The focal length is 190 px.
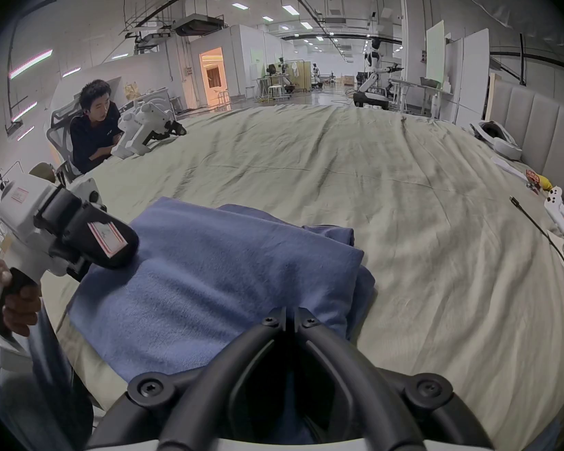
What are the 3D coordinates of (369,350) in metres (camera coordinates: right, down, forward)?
(0.058, 0.084, 0.105)

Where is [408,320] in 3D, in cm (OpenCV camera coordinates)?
(9.4, 7.1, 11.3)

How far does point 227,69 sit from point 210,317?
779.1 cm

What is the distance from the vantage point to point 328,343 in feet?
0.216

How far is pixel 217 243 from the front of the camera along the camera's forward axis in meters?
0.148

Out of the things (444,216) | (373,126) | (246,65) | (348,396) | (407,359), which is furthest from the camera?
(246,65)

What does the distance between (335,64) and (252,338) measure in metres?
7.099

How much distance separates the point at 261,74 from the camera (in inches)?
220.40

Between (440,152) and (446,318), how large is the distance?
414mm

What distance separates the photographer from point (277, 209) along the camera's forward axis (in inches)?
8.64

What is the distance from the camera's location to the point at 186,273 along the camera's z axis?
13.8cm

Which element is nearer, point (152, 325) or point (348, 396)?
point (348, 396)

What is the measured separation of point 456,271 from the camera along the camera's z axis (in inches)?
5.23

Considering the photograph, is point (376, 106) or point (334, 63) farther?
point (334, 63)

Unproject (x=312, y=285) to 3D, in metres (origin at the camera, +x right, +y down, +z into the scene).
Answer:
(0.020, 0.039, 0.121)

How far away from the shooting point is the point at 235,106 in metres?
4.837

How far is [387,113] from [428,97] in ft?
13.927

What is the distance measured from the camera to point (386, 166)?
0.284m

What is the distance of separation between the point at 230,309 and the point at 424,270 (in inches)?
6.47

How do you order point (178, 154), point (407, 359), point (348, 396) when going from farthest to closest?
point (178, 154) → point (407, 359) → point (348, 396)

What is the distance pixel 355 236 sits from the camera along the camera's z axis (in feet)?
0.589

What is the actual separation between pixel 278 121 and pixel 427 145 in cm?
42.7

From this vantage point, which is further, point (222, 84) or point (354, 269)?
point (222, 84)
